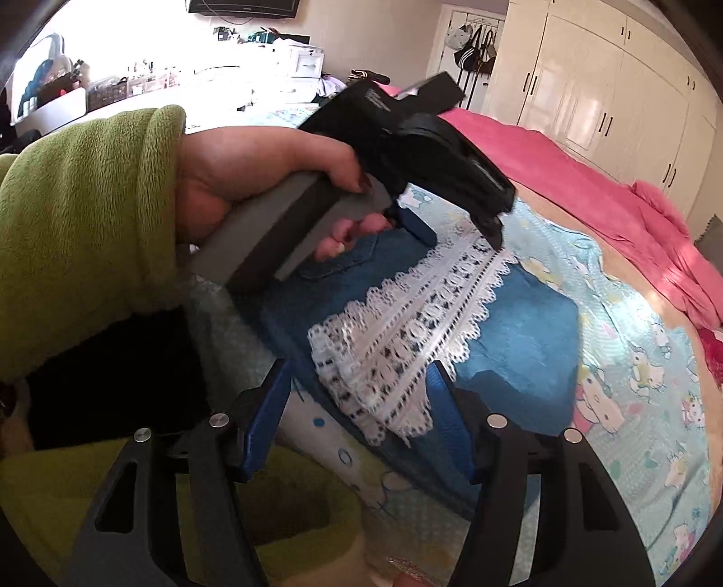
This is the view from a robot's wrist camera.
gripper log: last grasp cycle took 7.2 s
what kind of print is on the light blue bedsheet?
cartoon animals, they look like unicorns
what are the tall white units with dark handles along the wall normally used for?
storing clothes and household items
At what distance from the camera does the point @ (520,339) appear?
178 mm
From the camera, how far is point (351,483)?
136 mm
Would point (453,359) be farther from the viewpoint than point (465,82)?
No
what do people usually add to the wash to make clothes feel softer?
fabric softener
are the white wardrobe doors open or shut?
The white wardrobe doors are shut.
i need the depth for point (359,67)
1895 mm
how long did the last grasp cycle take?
The last grasp cycle took 7.2 s.
